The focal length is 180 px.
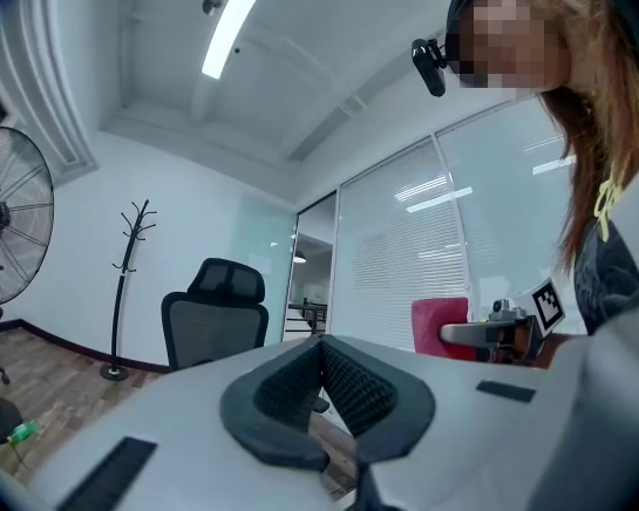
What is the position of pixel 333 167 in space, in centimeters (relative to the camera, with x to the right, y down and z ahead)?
(18.4, -113.1, 209.5)

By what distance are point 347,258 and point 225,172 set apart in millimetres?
1970

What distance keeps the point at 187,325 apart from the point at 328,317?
1.222 meters

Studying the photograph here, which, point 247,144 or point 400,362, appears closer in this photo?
point 400,362

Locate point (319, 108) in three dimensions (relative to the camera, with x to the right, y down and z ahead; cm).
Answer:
(0.9, -187.5, 183.5)

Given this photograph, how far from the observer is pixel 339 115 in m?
2.050

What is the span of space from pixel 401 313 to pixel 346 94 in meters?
2.359

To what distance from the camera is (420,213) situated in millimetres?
1146

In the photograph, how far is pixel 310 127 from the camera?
2115 mm

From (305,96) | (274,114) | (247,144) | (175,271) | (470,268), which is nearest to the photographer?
(470,268)

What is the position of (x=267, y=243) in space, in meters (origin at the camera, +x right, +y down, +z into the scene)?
(-0.686, -0.160, 2.290)

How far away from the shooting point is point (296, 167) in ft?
9.433

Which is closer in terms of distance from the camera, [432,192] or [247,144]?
[432,192]

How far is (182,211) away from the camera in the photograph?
5.466 ft

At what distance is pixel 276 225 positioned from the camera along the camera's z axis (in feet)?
7.896

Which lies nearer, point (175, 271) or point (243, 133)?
point (175, 271)

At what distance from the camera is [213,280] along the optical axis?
708mm

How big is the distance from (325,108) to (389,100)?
801mm

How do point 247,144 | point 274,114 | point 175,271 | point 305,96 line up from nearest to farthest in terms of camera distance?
point 175,271
point 305,96
point 274,114
point 247,144

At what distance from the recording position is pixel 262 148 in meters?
2.502

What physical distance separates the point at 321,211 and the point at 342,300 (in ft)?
4.171

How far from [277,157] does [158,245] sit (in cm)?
219.5

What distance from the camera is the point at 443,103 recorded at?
40.90 inches
